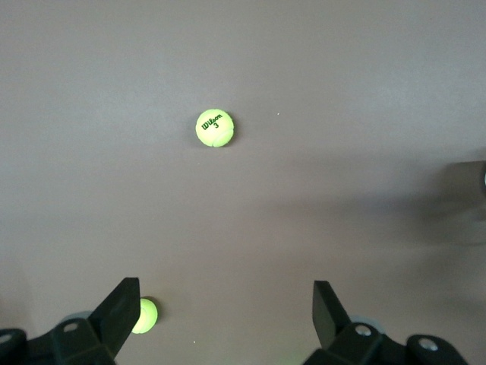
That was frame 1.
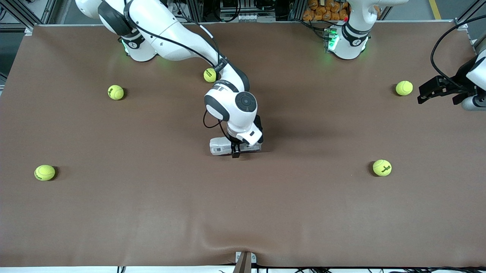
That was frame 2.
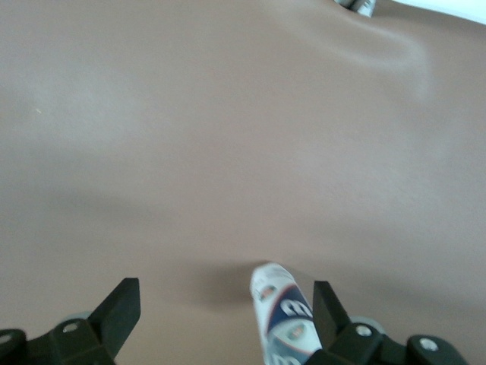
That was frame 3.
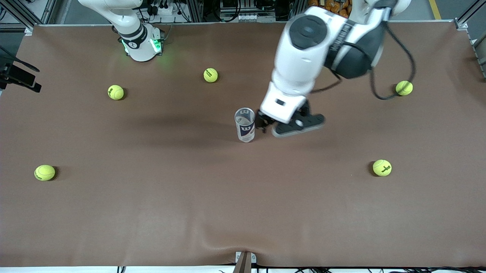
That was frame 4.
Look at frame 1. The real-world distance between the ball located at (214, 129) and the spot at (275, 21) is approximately 231mm.
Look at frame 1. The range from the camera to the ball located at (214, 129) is 515mm.
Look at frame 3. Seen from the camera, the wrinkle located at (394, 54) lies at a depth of 506mm.
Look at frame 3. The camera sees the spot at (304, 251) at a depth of 520mm.
